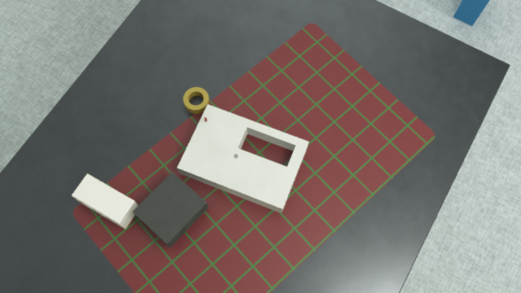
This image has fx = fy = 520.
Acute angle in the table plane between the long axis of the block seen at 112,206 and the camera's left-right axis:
30°
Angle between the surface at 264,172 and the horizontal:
0°
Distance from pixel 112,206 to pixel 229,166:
9.1 inches
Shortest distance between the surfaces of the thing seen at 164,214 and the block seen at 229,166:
0.5 inches
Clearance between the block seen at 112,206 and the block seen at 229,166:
4.0 inches
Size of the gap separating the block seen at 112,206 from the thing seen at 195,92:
8.7 inches
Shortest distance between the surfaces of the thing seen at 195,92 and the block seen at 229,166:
0.3 inches
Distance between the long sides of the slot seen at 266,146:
1.9 inches
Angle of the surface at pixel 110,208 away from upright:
90°
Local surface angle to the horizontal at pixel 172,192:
0°
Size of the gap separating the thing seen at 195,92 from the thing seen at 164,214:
5.7 inches
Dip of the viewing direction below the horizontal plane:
69°
